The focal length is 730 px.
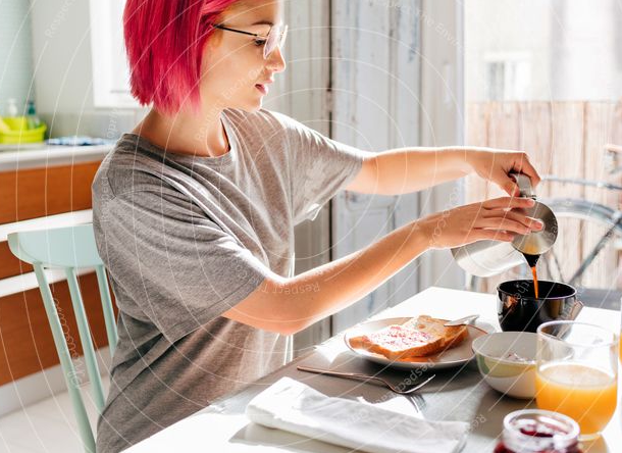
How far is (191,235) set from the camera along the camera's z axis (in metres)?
0.84

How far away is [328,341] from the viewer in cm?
91

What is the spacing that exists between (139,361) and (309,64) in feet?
4.00

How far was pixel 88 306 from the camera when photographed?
2.27 metres

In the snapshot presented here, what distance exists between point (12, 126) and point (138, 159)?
175cm

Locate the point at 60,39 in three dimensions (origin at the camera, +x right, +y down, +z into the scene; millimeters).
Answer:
(-874, -653, 2552)

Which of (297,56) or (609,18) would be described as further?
(297,56)

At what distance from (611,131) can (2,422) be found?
1724 millimetres

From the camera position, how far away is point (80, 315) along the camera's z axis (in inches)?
41.4

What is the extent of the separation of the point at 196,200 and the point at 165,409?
10.7 inches

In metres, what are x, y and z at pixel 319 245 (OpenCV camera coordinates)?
(0.02, 0.05, 2.08)

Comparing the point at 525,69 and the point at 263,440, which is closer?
the point at 263,440

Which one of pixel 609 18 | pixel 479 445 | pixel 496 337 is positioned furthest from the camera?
pixel 609 18

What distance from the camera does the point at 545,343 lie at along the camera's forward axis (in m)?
0.67

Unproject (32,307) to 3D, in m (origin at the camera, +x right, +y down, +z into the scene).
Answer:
(-0.79, 0.23, 2.10)

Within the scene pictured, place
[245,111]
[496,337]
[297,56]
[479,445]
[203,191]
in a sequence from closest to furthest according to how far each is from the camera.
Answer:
[479,445]
[496,337]
[203,191]
[245,111]
[297,56]

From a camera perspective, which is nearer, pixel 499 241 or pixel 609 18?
pixel 499 241

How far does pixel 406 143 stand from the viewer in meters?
1.94

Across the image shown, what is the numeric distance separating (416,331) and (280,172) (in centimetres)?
40

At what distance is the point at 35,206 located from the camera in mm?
2064

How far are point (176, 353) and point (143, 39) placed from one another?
0.42 meters

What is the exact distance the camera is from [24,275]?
2.06 meters

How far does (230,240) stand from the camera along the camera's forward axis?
33.0 inches
